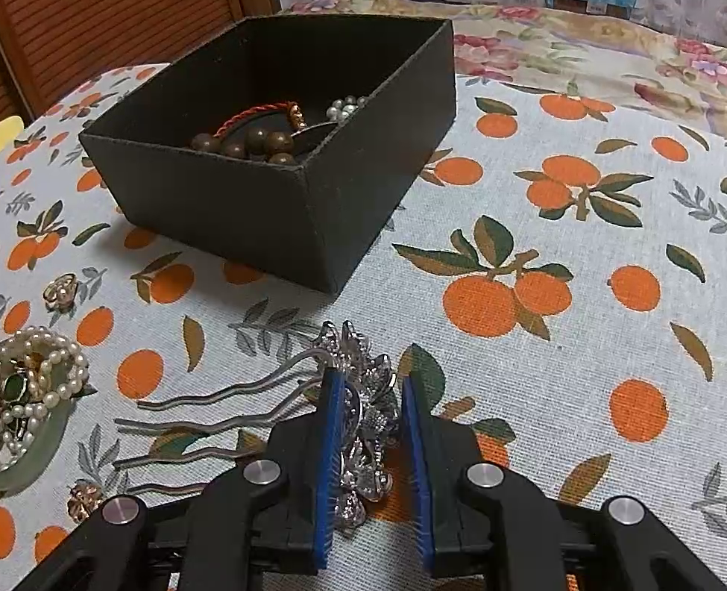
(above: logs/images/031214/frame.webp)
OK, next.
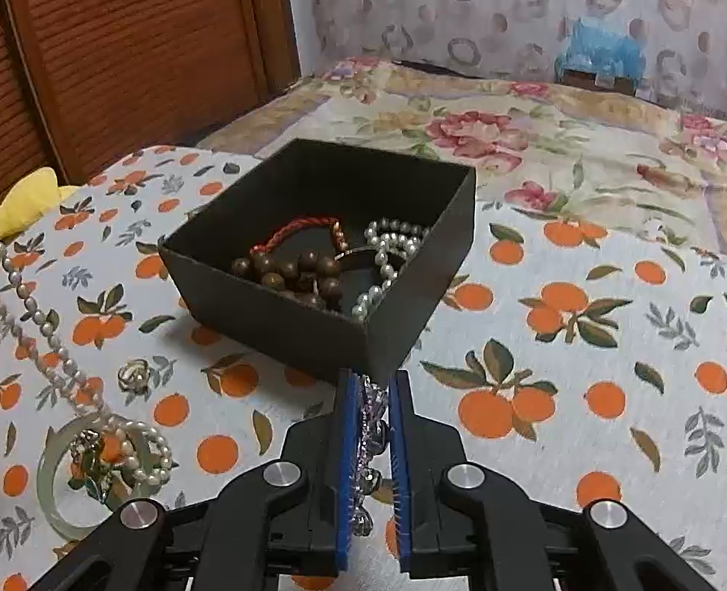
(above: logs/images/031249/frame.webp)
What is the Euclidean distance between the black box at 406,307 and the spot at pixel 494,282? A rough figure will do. ~8 centimetres.
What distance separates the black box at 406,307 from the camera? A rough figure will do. ~21 centimetres.
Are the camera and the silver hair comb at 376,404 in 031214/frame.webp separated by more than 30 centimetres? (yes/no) No.
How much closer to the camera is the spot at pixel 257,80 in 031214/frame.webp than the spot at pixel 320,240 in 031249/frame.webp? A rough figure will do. 5 centimetres.
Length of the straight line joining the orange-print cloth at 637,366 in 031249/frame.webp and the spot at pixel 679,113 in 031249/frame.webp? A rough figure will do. ~127 centimetres.
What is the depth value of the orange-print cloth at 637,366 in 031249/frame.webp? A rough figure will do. ~20 centimetres.
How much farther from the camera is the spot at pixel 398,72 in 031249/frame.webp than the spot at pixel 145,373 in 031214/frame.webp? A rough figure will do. 117 centimetres.
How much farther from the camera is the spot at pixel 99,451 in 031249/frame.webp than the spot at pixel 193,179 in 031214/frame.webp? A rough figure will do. 6 centimetres.
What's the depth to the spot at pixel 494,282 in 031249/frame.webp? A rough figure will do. ~26 centimetres.
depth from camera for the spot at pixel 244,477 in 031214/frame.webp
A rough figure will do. ~8 centimetres.
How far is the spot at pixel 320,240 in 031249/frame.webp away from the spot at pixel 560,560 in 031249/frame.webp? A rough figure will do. ~26 centimetres.
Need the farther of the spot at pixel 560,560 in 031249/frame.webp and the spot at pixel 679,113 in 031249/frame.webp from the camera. The spot at pixel 679,113 in 031249/frame.webp.
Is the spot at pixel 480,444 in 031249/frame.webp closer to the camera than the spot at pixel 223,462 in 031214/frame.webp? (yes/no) No.
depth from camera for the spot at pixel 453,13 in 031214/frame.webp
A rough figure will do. ~111 centimetres.
